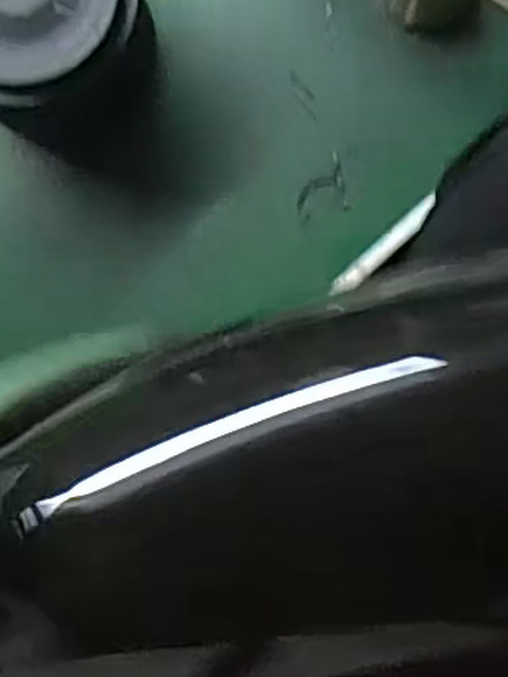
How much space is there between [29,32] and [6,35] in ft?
0.041

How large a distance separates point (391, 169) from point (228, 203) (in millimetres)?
106

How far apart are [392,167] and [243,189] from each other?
0.096m

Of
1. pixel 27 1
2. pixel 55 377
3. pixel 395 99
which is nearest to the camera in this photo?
pixel 55 377

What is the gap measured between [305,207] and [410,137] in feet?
0.264

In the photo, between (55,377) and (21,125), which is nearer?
(55,377)

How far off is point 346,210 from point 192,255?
101mm

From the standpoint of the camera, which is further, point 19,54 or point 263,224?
point 263,224

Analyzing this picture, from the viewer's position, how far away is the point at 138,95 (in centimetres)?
56.5

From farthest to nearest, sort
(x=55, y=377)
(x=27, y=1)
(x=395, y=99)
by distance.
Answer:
1. (x=395, y=99)
2. (x=27, y=1)
3. (x=55, y=377)

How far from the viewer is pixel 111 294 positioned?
0.571 m

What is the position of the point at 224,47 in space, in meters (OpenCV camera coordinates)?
(-0.019, -0.186, 0.566)

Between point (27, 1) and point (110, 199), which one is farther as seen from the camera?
point (110, 199)

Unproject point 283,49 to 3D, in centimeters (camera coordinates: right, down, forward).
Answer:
(1.9, -18.5, 56.5)

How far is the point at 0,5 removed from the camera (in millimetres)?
481

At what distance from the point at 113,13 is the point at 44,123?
0.118m

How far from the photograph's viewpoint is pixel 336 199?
1.850 ft

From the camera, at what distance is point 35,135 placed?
1.904ft

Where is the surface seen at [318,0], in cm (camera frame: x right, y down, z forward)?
(4.1, -21.7, 56.3)

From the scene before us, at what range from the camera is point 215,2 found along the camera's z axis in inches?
22.35

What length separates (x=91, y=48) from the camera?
481mm

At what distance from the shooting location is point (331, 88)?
564mm

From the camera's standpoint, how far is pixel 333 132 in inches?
22.16
